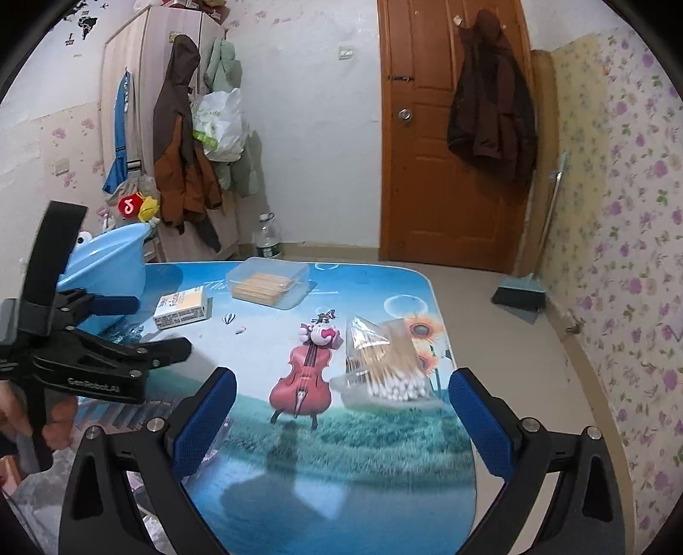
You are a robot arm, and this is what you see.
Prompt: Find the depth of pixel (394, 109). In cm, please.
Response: Somewhere near 113.1 cm.

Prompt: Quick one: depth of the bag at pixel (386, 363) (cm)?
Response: It's roughly 18.7 cm from the lens.

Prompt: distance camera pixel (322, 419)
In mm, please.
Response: That's 165 mm.

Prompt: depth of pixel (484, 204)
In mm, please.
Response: I'd say 1294 mm.

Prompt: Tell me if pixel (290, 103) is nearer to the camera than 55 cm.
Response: nope

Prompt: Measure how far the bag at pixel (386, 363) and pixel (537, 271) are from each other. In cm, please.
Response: About 150.0 cm, straight-line.

